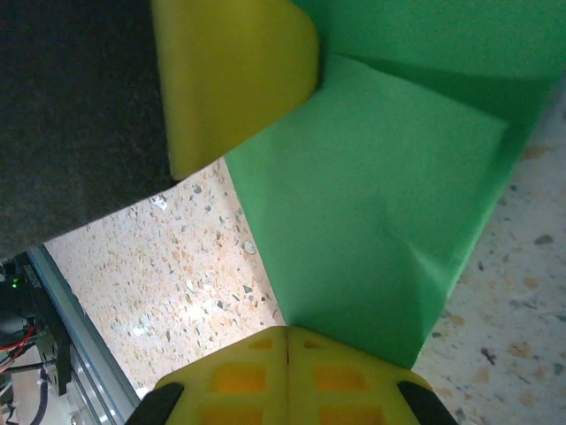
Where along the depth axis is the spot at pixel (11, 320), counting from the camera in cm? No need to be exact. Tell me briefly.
Depth: 31 centimeters.
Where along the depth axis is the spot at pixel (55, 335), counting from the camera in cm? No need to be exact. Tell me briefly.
Depth: 30 centimeters.
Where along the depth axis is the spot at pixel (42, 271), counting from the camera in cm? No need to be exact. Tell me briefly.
Depth: 33 centimeters.
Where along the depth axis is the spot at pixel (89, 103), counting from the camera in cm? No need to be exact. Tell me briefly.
Depth: 5 centimeters.
